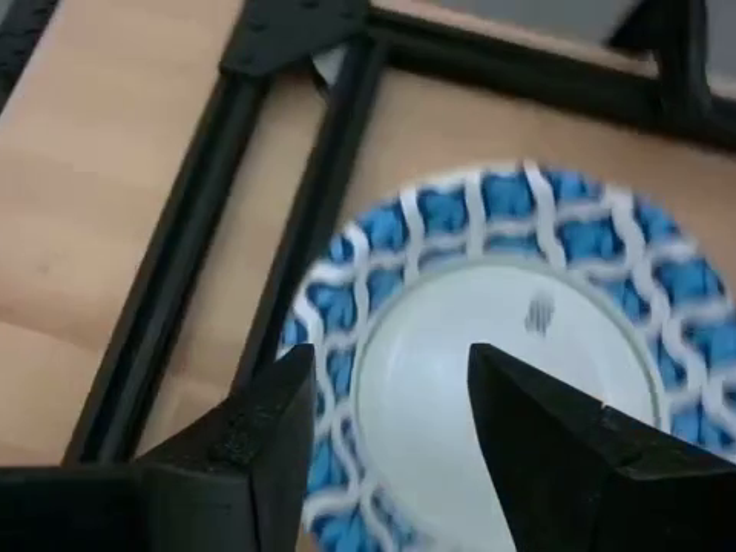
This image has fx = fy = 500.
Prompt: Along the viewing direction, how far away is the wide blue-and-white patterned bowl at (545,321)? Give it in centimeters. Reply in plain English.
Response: 23.2 cm or so.

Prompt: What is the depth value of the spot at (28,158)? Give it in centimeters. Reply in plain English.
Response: About 24.2 cm.

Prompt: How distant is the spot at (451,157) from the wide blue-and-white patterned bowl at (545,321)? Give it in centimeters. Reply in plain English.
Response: 9.3 cm or so.

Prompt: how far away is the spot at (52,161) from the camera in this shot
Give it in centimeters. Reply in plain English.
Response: 24.2 cm from the camera.

